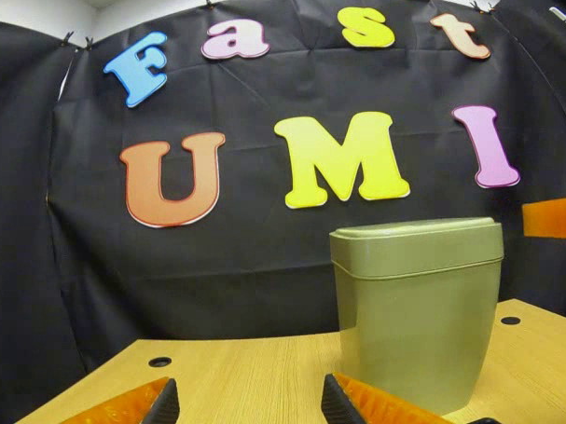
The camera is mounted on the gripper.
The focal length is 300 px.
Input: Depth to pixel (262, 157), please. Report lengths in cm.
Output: Roughly 79.3 centimeters.
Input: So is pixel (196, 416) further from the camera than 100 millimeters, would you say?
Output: yes
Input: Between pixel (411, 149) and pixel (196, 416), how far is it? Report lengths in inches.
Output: I'd say 33.1 inches.
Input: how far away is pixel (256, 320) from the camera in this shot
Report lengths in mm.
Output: It's roughly 711 millimeters from the lens.
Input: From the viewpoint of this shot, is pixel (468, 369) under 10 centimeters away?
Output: no
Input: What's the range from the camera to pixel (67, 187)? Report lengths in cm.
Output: 69.6 centimeters from the camera.
